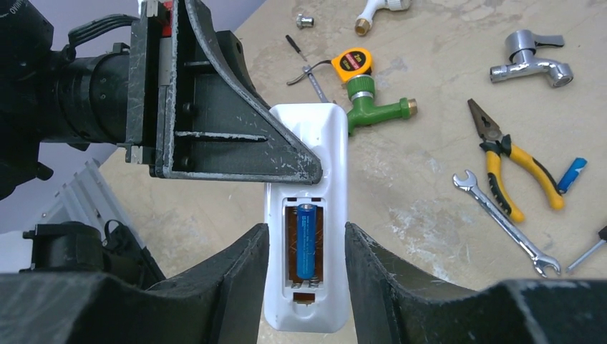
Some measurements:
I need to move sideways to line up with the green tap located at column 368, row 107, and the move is 8.2 cm right.
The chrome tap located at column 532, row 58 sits 39.4 cm from the gripper's fingertips.
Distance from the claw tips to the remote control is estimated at 5.8 cm.
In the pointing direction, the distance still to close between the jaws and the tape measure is 35.8 cm.
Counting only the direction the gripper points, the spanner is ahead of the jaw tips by 10.4 cm.
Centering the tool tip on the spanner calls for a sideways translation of 20.8 cm right.
